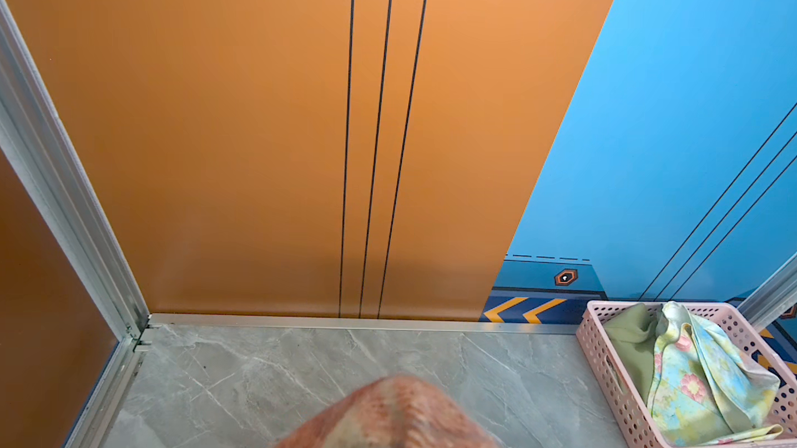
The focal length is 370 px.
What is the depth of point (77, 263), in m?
0.51
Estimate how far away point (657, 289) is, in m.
0.75
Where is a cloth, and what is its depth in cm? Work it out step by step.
Position in the image: (711, 396)
Endpoints: (708, 320), (716, 443)
Apparent span = √((716 - 708)² + (443 - 320)²) = 123 px
Actual span ≈ 20.2 cm
Depth = focal length × actual span / apparent span = 370 × 20.2 / 123 = 60.8 cm
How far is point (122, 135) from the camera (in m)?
0.44
